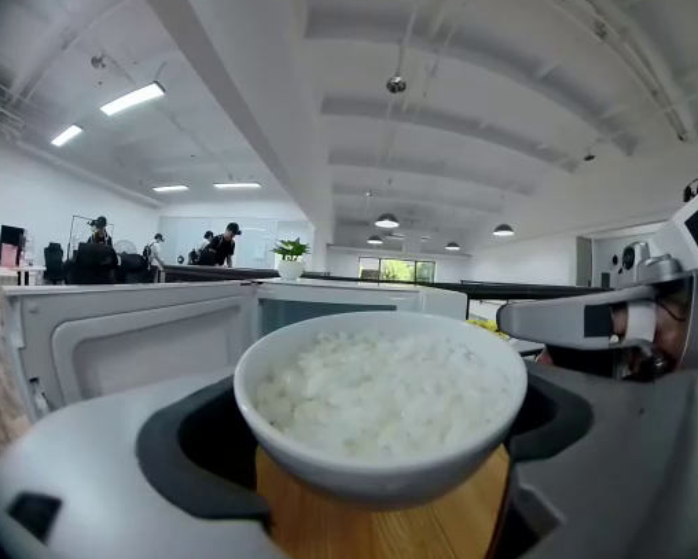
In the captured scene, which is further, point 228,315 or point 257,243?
point 257,243

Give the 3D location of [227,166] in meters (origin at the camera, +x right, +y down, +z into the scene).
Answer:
(-2.587, -2.271, 3.725)

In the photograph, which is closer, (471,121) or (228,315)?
(228,315)

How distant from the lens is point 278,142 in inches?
70.97

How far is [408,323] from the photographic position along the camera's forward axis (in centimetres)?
11.0

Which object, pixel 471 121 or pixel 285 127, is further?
pixel 471 121

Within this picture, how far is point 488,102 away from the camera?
6.516 feet

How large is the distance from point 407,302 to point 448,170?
15.300ft

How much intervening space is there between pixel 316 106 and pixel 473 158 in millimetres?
3101

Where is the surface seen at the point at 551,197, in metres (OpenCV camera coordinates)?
(5.113, -2.075, 3.553)

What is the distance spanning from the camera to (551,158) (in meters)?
2.601

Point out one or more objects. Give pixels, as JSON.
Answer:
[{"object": "open microwave", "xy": [146, 327]}, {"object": "bowl", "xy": [382, 393]}]

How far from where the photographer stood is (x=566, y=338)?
8.0 centimetres

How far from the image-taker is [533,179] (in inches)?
131.30

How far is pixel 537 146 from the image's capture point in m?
2.505

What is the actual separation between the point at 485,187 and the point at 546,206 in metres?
2.019

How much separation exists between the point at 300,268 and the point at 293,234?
4508 mm

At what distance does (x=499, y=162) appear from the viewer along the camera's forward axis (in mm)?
3184
